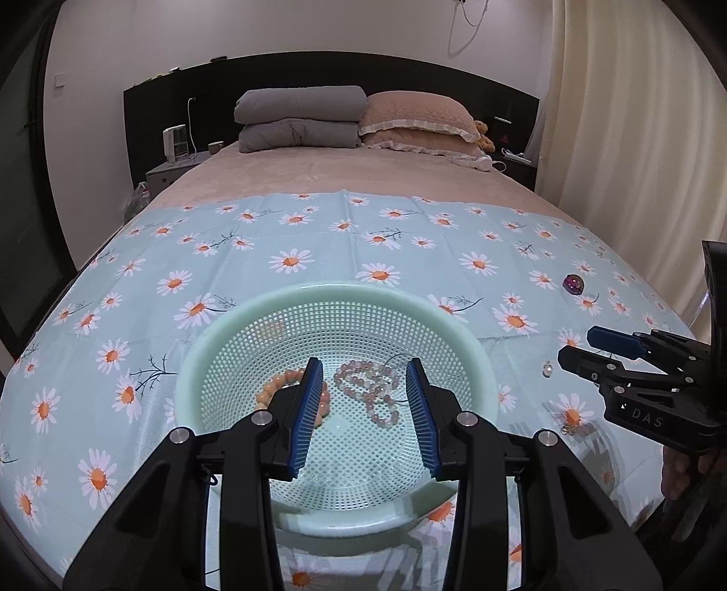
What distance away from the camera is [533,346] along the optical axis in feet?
0.97

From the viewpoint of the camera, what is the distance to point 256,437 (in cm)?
6.8

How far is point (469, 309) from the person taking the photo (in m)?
0.34

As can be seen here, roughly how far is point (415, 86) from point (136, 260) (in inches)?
68.77

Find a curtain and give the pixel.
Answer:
(636,136)

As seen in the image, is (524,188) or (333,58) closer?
(524,188)

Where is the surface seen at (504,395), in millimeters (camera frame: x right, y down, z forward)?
(141, 99, 242)

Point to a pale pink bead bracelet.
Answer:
(369, 392)

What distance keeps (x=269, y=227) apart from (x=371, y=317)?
1.041 ft

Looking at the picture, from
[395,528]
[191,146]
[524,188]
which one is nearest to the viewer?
[395,528]

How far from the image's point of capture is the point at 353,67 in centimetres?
125.2

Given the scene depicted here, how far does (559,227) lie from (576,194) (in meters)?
0.92

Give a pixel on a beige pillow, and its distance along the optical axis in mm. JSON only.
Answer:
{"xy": [418, 121], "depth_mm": 1195}

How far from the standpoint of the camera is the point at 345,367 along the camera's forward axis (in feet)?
0.83

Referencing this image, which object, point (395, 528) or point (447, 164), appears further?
point (447, 164)

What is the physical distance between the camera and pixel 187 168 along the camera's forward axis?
116.5 cm

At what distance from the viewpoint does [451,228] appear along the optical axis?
52.4cm

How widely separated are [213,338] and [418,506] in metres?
0.17

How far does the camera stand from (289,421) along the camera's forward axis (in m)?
0.08

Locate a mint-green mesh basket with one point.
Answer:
(338, 294)

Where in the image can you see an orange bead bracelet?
(272,392)

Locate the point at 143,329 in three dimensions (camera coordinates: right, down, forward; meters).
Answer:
(-0.264, 0.040, 0.259)
